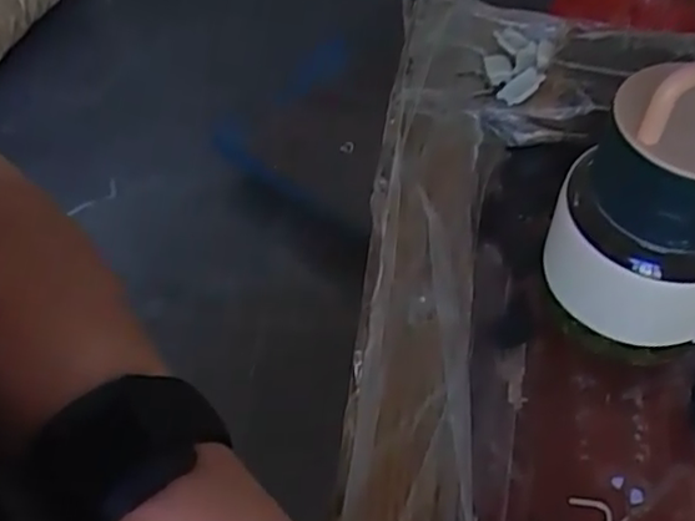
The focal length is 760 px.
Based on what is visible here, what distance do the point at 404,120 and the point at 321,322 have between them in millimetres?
777

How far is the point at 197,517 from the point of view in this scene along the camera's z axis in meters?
0.203

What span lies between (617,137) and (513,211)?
0.118 metres

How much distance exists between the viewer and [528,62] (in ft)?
1.316

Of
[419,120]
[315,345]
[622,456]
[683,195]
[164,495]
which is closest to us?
[164,495]

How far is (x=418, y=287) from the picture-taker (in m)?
0.328

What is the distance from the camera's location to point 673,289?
0.267m

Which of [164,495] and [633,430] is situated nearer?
[164,495]

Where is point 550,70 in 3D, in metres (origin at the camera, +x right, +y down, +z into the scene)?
(0.107, -0.100, 0.397)

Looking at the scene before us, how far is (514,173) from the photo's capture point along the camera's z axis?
0.388m

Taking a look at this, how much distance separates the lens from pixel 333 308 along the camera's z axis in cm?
115.5

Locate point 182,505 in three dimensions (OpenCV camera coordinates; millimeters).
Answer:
(-44, 65, 204)

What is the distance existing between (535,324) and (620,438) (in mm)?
61

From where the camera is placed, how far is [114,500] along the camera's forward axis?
0.678ft

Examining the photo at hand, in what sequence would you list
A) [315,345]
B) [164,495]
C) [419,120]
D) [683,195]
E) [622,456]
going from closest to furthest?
[164,495] < [683,195] < [622,456] < [419,120] < [315,345]

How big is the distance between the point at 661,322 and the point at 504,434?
0.076m

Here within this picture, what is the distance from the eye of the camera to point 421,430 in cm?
28.9

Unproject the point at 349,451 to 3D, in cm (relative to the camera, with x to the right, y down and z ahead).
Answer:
(0.1, 7.4, 29.2)

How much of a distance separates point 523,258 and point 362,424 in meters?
0.120

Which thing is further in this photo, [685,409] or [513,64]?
[513,64]

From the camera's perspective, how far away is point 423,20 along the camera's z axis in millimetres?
442

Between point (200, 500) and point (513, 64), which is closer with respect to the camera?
point (200, 500)

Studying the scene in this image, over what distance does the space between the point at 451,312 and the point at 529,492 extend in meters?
0.080
